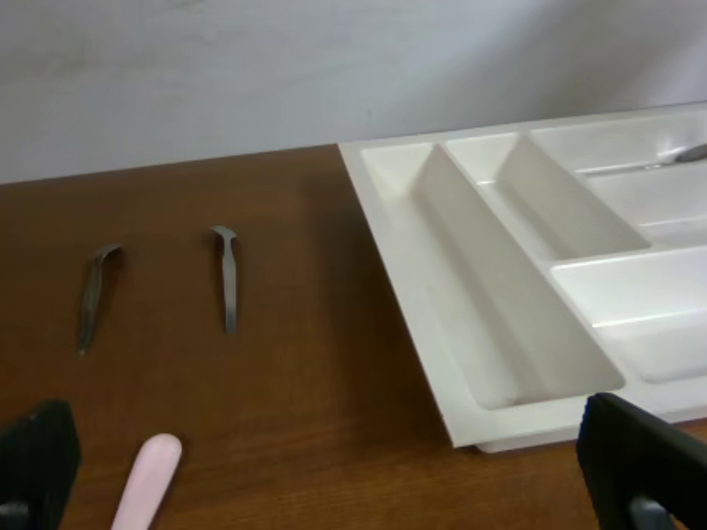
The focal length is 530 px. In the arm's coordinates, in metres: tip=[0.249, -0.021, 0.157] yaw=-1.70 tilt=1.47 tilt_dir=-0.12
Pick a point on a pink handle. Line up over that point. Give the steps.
Pink handle: pixel (154, 467)
Going straight down, the gripper lands: below the picture
Gap right in the picture: about -0.100 m
Gap up in the picture: about 0.104 m
Picture right, in the arm's axes = (cos(yaw), sin(yaw)) = (cos(-1.70), sin(-1.70)) = (-0.129, -0.992)
Picture up, in the arm's axes = (-sin(yaw), cos(yaw)) = (0.992, -0.129)
Move = gap right * picture right + gap up * picture up = -0.100 * (-0.129, -0.992) + 0.104 * (0.992, -0.129) = (0.116, 0.086) m
Goal = tip + move = (0.249, -0.021) + (0.116, 0.086) = (0.365, 0.065) m
Length of the move = sqrt(0.116^2 + 0.086^2) = 0.144 m
Lined up to begin with (within 0.02 m)? 0.144 >= 0.02, so no
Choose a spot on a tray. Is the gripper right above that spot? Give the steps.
Tray: pixel (601, 273)
Going straight down, the gripper lands: below the picture
Gap right in the picture: about 0.161 m
Gap up in the picture: about 0.203 m
Picture right, in the arm's axes = (cos(yaw), sin(yaw)) = (cos(-1.70), sin(-1.70)) = (-0.129, -0.992)
Picture up, in the arm's axes = (-sin(yaw), cos(yaw)) = (0.992, -0.129)
Move = gap right * picture right + gap up * picture up = 0.161 * (-0.129, -0.992) + 0.203 * (0.992, -0.129) = (0.181, -0.186) m
Goal = tip + move = (0.249, -0.021) + (0.181, -0.186) = (0.430, -0.207) m
Length of the move = sqrt(0.181^2 + (-0.186)^2) = 0.260 m
Lined up (within 0.02 m)? 0.260 >= 0.02, so no
